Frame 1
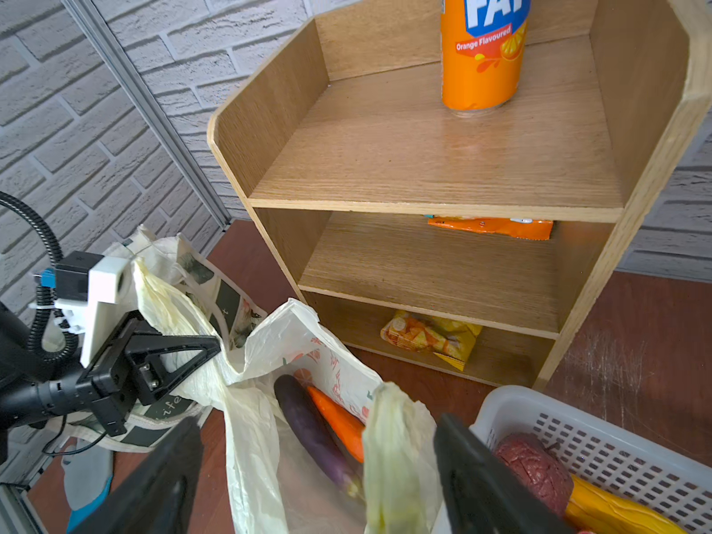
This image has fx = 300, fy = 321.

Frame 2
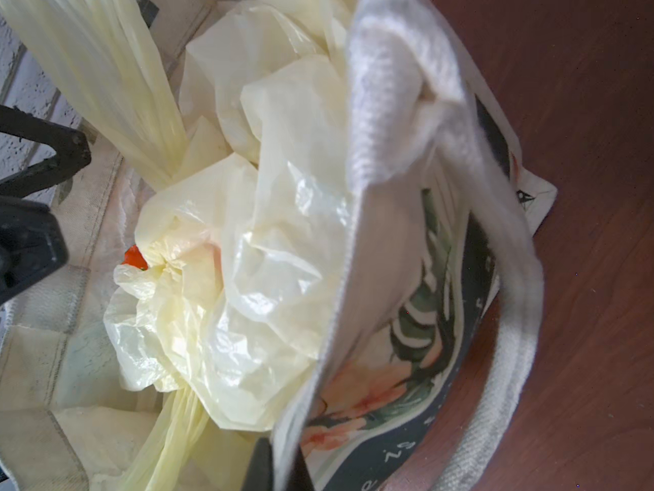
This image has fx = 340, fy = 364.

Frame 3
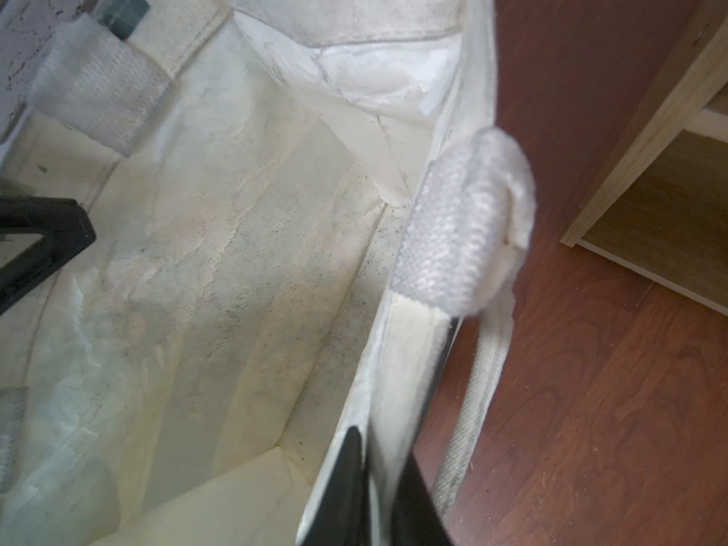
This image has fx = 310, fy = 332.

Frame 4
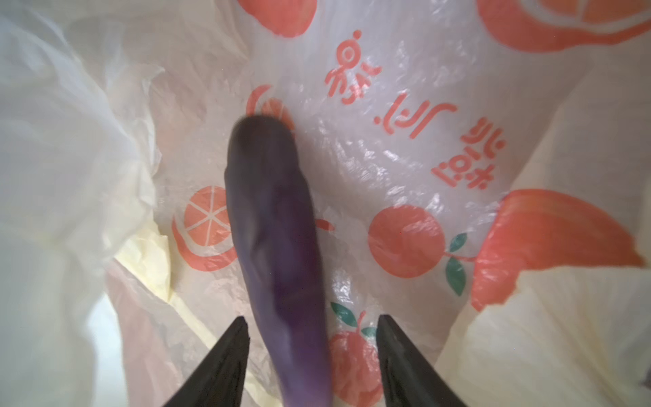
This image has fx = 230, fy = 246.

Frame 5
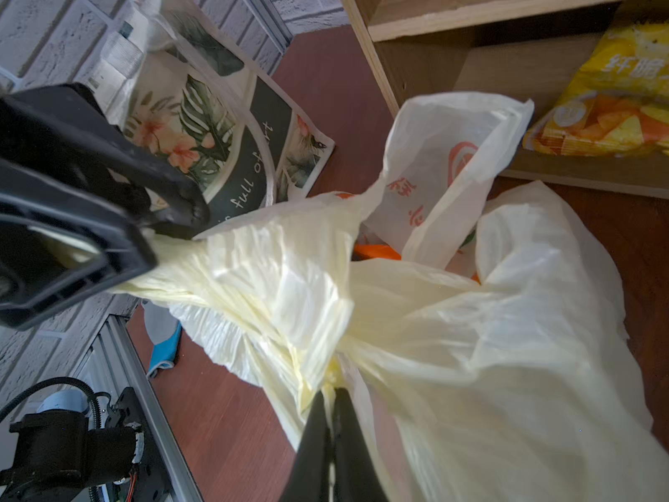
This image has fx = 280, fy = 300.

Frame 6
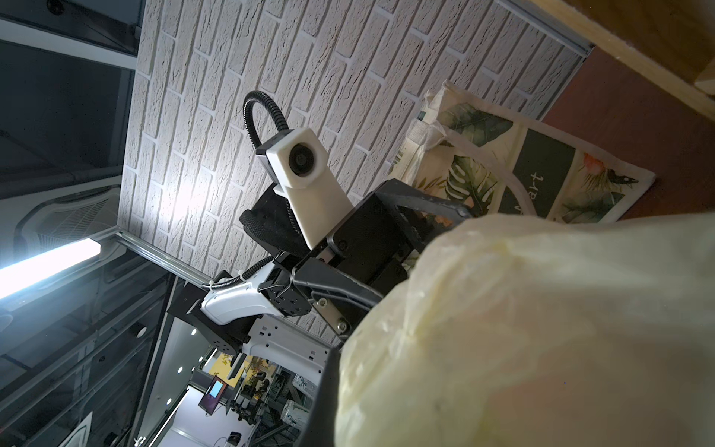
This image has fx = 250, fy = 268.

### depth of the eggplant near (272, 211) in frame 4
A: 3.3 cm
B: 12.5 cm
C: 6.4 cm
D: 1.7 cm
B

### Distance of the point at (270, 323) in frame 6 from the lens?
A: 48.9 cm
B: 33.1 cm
A

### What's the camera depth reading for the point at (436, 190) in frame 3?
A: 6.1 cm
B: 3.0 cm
A

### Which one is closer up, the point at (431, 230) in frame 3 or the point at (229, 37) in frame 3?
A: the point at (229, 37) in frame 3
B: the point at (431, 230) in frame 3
B

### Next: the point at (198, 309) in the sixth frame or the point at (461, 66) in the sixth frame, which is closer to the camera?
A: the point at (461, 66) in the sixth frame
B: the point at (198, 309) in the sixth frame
B

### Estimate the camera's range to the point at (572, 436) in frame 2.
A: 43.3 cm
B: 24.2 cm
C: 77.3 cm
B

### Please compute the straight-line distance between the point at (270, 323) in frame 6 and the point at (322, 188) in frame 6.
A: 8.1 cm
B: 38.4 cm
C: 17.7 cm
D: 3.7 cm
B

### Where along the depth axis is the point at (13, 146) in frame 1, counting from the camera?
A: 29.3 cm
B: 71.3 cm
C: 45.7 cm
C

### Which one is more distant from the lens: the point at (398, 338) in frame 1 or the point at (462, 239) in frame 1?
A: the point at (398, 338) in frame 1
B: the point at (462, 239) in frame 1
A

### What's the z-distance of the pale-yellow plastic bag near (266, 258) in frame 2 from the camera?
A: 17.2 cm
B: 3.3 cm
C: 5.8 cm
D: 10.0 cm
D

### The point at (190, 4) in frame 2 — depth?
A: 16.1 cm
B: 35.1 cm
A

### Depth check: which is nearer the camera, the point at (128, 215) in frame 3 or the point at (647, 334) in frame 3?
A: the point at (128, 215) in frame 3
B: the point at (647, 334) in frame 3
A

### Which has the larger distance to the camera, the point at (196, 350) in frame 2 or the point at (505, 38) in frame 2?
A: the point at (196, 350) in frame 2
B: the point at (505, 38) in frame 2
B

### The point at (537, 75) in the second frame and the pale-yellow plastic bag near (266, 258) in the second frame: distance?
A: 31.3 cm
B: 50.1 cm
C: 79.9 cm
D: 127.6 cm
A

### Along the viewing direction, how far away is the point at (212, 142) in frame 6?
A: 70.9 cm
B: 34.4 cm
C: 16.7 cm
A

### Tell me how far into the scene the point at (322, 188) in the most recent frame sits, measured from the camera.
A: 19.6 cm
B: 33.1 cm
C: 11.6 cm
A

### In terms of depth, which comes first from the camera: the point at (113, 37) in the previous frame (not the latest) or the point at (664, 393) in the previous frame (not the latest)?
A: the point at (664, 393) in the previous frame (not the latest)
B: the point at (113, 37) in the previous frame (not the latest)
A

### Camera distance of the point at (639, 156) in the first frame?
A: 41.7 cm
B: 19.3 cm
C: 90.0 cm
B

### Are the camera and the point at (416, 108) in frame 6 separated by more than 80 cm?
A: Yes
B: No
B

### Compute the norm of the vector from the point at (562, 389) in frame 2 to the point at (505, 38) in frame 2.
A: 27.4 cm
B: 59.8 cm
A

